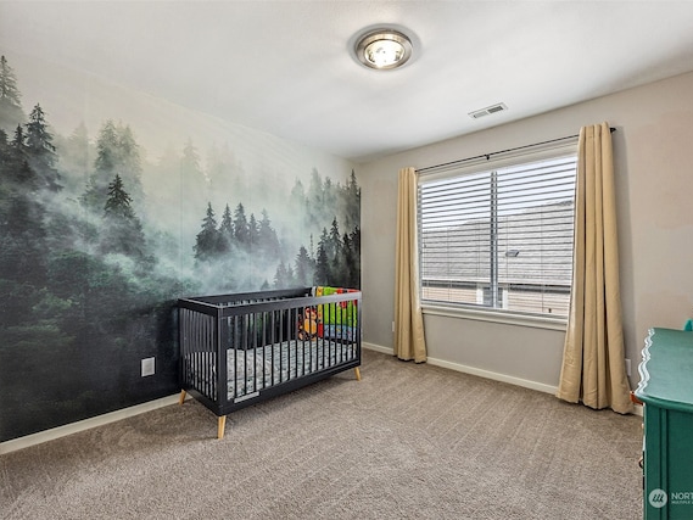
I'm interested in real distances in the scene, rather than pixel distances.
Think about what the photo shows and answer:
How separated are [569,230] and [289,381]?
2.43 m

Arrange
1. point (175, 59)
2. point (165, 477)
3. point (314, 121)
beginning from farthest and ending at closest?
point (314, 121) → point (175, 59) → point (165, 477)

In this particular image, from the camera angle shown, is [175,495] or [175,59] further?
[175,59]

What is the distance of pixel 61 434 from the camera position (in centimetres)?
207

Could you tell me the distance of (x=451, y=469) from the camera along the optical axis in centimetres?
175

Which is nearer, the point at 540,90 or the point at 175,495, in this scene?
the point at 175,495

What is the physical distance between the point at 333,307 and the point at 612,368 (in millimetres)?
2083

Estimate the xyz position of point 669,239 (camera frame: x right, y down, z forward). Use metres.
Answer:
(2.11, -0.14, 2.21)

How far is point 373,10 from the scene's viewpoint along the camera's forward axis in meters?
1.61

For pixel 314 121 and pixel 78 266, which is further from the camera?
pixel 314 121

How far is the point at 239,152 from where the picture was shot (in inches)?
117

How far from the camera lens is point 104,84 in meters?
2.25

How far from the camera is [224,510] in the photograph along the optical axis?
1.47 meters

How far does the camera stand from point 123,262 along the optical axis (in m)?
2.32

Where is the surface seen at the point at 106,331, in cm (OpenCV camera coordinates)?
(-157, 47, 225)

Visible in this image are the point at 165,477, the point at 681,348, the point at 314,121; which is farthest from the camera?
the point at 314,121

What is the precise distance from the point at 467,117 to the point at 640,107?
113 centimetres

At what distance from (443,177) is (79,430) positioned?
3.47m

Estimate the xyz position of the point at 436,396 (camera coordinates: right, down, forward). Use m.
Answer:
(0.71, 1.07, 2.67)

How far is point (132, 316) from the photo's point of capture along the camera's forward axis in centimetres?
236

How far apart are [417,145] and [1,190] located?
10.5 feet

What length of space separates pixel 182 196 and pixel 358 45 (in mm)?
1671

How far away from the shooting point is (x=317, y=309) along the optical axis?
10.0ft
